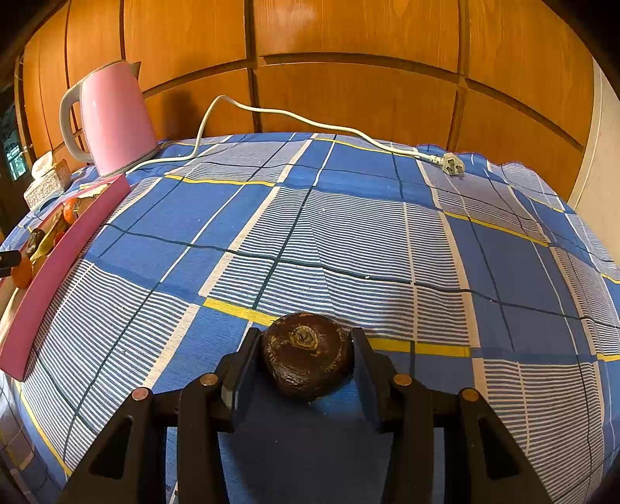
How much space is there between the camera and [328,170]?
261 mm

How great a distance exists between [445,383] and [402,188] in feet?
0.668

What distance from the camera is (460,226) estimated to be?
190 millimetres

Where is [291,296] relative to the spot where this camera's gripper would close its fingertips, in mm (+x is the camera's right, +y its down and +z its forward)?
(-9, -21, 13)

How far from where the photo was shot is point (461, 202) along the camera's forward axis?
0.222 meters

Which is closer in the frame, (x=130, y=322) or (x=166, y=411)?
(x=166, y=411)

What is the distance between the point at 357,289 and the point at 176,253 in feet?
0.455

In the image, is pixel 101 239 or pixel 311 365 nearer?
pixel 311 365

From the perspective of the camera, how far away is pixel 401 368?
107mm

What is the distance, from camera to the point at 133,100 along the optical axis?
264 millimetres

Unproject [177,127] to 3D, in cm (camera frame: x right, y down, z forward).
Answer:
(-30.2, -34.0, 43.1)

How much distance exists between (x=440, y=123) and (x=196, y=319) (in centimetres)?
46.9

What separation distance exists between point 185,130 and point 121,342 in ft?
1.706

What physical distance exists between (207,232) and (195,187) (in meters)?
0.101

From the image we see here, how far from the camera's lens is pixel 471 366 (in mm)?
101

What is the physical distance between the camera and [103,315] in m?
0.124

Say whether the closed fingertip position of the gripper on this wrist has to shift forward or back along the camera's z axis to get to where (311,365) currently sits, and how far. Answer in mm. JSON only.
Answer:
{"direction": "back", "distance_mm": 35}

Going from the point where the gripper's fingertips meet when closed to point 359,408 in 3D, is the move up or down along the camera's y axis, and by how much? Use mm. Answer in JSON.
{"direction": "down", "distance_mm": 26}

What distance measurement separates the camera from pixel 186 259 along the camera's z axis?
166 mm

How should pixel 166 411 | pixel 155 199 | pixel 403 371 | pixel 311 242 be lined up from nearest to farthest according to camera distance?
pixel 166 411 < pixel 403 371 < pixel 311 242 < pixel 155 199

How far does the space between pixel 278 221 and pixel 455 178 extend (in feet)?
0.850

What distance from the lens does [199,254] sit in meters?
0.170

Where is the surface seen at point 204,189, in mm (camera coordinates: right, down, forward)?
(-116, -94, 245)

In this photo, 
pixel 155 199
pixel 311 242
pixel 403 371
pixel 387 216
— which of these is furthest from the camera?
pixel 155 199

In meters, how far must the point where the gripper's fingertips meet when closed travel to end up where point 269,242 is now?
0.080

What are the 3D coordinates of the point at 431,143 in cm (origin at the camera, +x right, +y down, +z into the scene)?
(23.6, -23.8, 35.2)

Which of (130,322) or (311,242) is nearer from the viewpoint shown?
(130,322)
